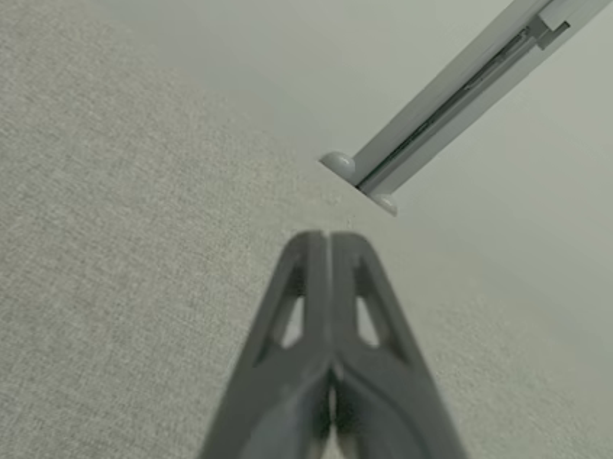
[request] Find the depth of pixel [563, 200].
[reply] Depth: 799 millimetres.
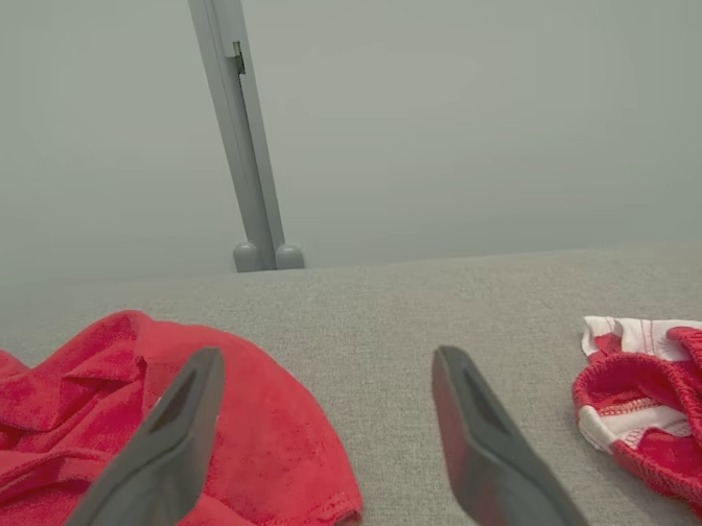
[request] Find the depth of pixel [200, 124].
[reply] Depth: 677 millimetres.
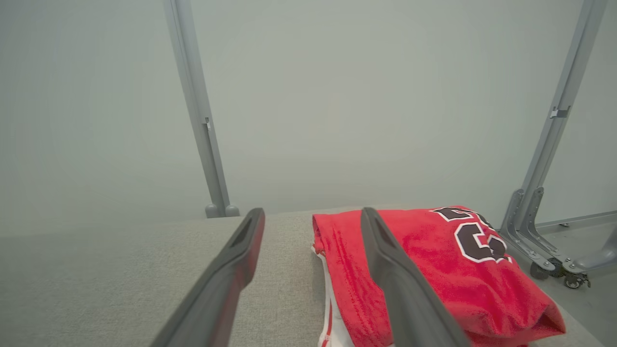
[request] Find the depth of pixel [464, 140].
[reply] Depth: 695 millimetres.
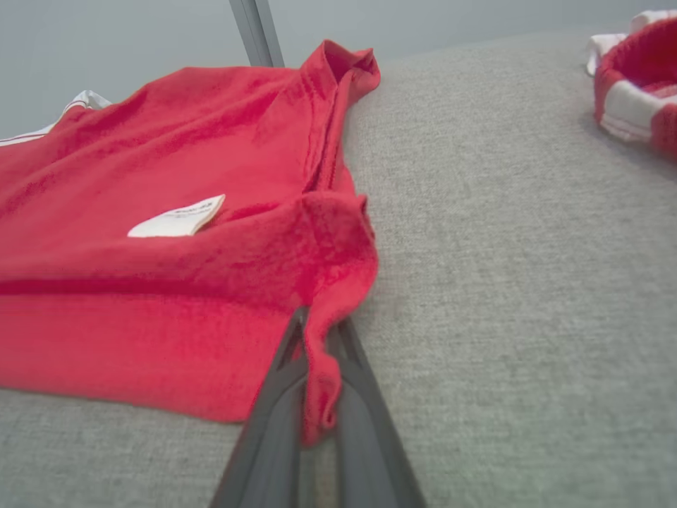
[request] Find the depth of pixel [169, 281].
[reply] Depth: 112 millimetres.
